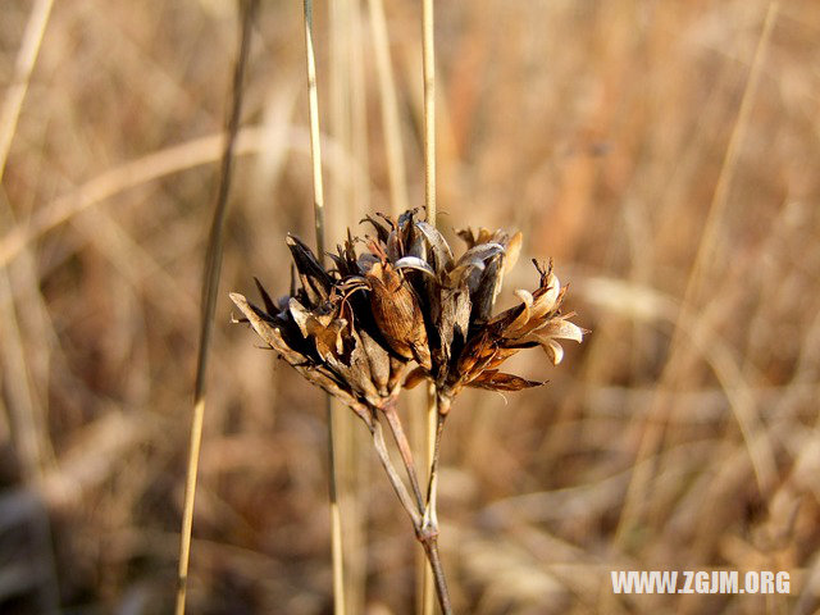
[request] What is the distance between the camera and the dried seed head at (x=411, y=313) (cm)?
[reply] Looks like 12.4 cm.
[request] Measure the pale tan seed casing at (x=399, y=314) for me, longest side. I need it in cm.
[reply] I'd guess 1.3 cm.
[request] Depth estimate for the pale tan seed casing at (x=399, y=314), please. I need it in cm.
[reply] 12.4 cm from the camera.
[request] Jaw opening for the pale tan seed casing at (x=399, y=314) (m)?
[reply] Maybe 0.005 m.
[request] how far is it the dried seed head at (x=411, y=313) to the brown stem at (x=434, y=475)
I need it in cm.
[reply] Approximately 1.8 cm.
